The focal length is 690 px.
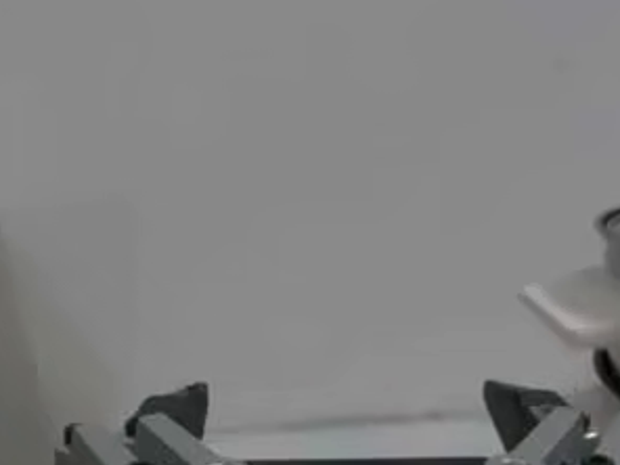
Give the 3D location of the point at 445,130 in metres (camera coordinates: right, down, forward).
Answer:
(0.122, -0.092, 0.621)

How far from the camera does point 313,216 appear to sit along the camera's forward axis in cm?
63.7

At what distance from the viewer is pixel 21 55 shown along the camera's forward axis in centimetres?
63.1

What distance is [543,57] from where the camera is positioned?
0.61 m

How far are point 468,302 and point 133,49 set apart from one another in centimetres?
38.5

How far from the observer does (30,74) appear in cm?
63.2

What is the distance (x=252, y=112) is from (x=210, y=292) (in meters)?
0.17

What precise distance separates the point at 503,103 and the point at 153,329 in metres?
0.39

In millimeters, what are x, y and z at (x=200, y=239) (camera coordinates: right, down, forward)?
(-102, 7, 644)

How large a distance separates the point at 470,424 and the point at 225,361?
23.6cm

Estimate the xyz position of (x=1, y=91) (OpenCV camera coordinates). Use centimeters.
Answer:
(-28.6, -13.1, 63.6)

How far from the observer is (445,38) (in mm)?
610

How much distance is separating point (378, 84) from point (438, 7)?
85mm

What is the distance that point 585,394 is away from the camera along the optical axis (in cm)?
34.1

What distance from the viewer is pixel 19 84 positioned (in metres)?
0.63

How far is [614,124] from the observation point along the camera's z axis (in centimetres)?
61.2

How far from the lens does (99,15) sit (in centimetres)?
62.2

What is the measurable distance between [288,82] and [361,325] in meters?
0.23
